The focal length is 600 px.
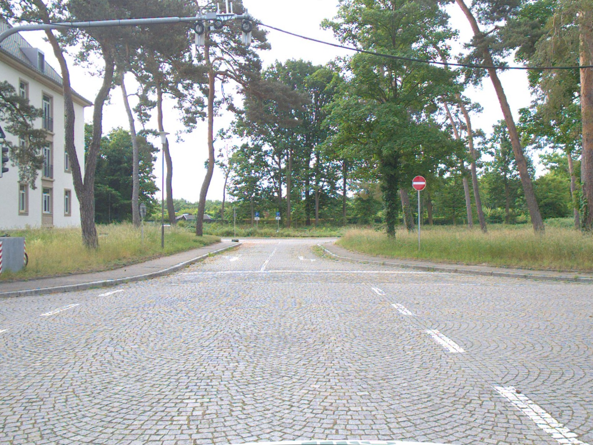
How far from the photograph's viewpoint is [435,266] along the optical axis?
837 inches

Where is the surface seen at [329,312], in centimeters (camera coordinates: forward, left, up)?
(1022, -57, -146)

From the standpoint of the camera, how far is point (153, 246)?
2785cm

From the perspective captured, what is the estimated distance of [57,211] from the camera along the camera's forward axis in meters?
49.4

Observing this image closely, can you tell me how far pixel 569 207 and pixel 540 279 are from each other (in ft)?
51.4

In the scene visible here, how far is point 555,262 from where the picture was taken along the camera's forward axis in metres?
19.3

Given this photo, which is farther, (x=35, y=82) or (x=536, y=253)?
(x=35, y=82)

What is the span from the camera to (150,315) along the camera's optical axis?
982 cm

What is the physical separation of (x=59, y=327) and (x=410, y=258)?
17.7 meters

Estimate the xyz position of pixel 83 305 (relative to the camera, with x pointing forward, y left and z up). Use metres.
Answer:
(11.34, 3.97, -1.47)

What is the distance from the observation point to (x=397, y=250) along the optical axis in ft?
85.3

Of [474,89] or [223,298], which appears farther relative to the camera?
[474,89]

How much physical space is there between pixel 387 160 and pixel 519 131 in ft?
26.5

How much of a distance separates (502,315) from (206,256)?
19874mm

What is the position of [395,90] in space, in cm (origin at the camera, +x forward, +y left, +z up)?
(3003, -499, 634)

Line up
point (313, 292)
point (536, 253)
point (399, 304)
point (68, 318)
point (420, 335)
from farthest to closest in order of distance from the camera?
point (536, 253), point (313, 292), point (399, 304), point (68, 318), point (420, 335)

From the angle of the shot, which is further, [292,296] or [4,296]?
[4,296]

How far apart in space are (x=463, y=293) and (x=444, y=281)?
3051 mm

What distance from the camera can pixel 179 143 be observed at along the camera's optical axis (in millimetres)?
49252

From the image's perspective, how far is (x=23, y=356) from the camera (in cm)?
696

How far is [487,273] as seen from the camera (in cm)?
1936

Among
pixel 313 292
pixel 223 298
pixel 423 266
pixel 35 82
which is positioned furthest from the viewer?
pixel 35 82

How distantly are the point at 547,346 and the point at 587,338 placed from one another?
0.97m
